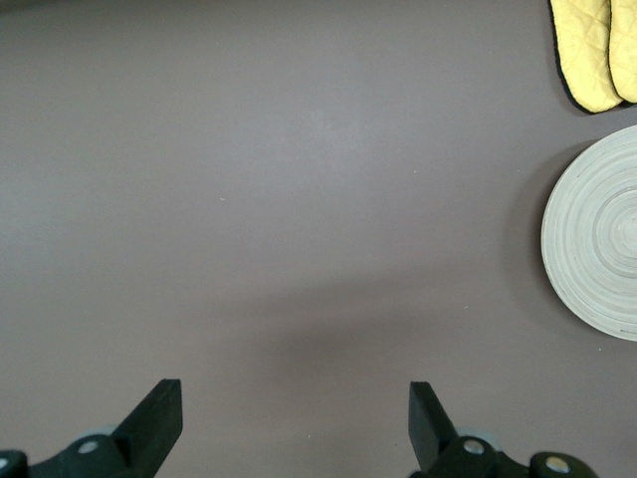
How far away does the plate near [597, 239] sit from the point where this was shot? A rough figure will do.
It's roughly 53 cm from the lens.
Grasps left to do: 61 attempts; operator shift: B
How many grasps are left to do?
There are 61 attempts left to do.
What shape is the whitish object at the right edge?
Round, partly cut off
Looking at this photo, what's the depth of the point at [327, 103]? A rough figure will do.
Approximately 54 cm.
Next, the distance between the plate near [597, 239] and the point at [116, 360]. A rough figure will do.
About 73 cm, straight-line.
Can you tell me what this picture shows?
Two black gripper fingers reach in over a mostly bare grey surface, with a pale ringed disc and a yellow quilted item partly visible on the right.
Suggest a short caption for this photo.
Open gripper over a grey surface
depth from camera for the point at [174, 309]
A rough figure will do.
Roughly 58 cm.
